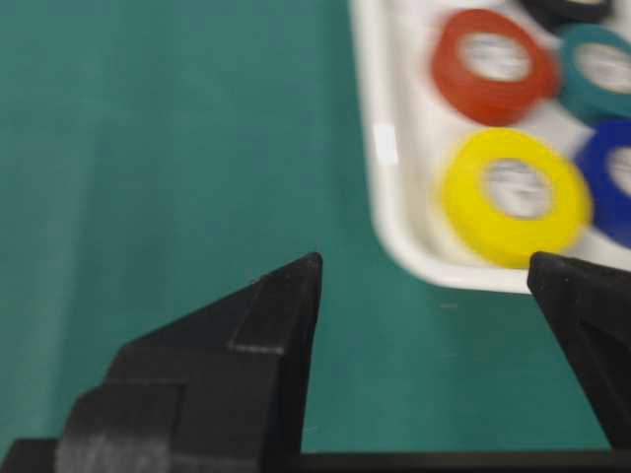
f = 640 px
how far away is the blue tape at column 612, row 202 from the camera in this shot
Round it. Around 34 centimeters.
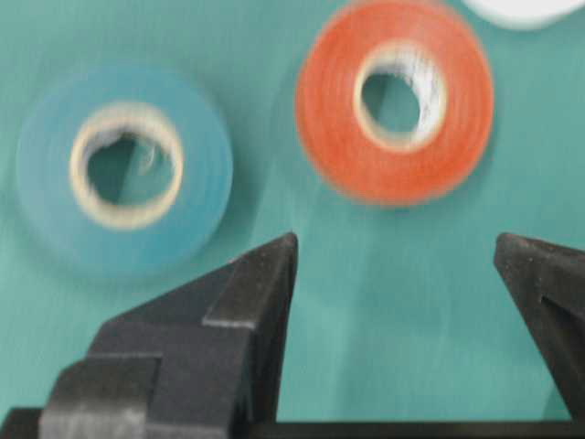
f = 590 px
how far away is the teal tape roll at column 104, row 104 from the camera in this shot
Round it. Around 20 centimeters.
